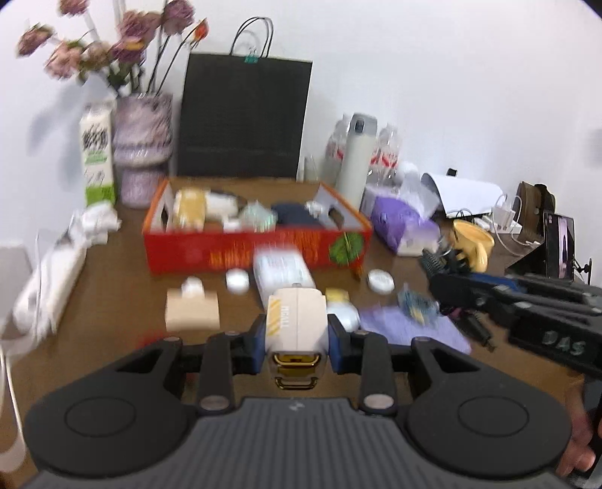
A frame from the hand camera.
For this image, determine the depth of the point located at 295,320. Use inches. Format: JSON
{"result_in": 5}

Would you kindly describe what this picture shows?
A robotic gripper holds a small pale object above a brown table cluttered with a shallow box, a vase of flowers, a paper bag, bottles and various small items.

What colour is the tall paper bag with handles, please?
Black

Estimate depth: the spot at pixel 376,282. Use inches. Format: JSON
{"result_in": 16}

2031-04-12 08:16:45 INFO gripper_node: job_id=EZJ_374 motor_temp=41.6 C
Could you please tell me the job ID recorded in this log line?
The job ID recorded is EZJ_374.

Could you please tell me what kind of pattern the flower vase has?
Marbled, stone-like pattern

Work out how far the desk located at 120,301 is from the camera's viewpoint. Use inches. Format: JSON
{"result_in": 12}

